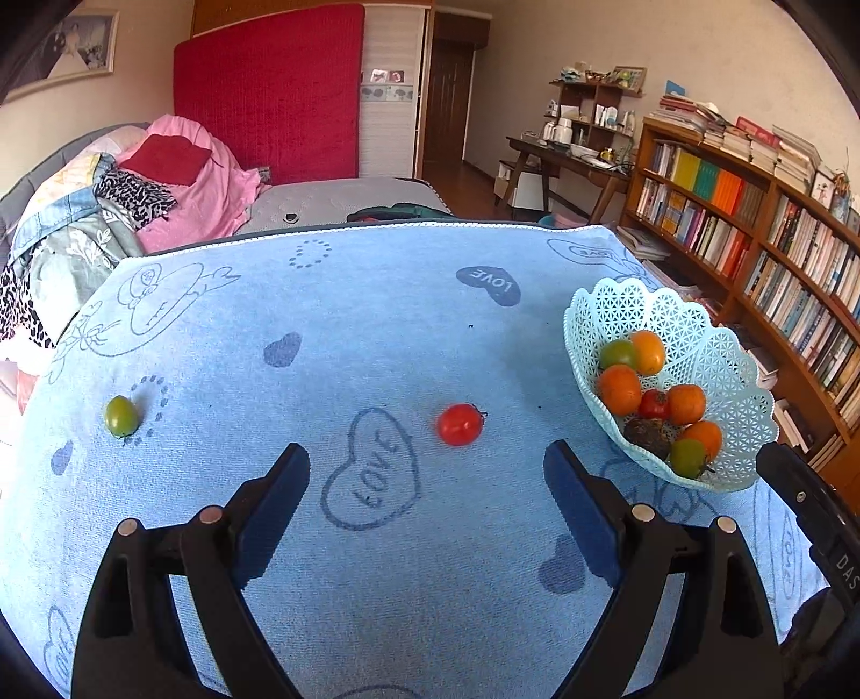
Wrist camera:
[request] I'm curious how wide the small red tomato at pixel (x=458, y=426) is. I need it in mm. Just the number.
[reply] 28
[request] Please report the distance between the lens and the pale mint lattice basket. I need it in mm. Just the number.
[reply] 240
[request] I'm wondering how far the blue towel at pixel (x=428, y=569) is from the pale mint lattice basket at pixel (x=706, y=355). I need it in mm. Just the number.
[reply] 310
